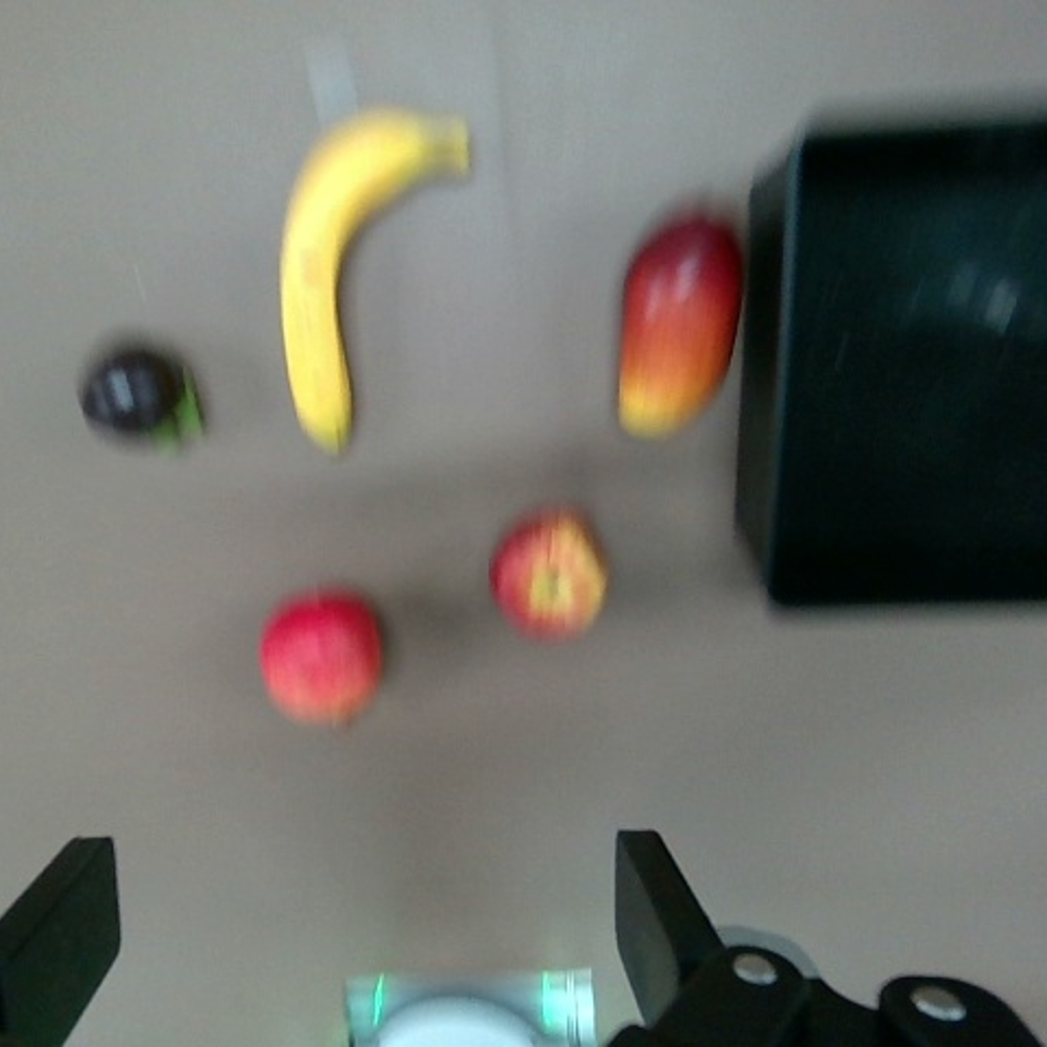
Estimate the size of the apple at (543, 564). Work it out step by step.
Real span: about 7.6 cm
Opposite edges: (523, 517), (574, 635)
Span in pixels = sqrt((574 - 523)^2 + (635 - 517)^2) = 129 px
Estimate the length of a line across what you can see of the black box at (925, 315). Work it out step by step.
Real span: about 23.9 cm
Opposite edges: (925, 127), (925, 600)
Span in pixels = 600 - 127 = 473 px
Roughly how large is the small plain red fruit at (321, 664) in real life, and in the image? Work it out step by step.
Real span: about 8.1 cm
Opposite edges: (321, 592), (321, 723)
Span in pixels = 723 - 592 = 131 px
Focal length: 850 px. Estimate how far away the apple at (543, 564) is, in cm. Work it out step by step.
Depth = focal length * real span / span in pixels = 850 * 7.6 / 129 = 50.1 cm
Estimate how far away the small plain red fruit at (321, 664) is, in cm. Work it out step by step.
Depth = focal length * real span / span in pixels = 850 * 8.1 / 131 = 52.6 cm
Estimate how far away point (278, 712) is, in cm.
59.6
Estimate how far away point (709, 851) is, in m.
0.601
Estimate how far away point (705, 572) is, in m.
0.541
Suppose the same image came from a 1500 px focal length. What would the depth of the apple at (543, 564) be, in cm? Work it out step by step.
Depth = focal length * real span / span in pixels = 1500 * 7.6 / 129 = 88.4 cm
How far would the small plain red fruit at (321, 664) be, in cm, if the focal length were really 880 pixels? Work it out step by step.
Depth = focal length * real span / span in pixels = 880 * 8.1 / 131 = 54.4 cm
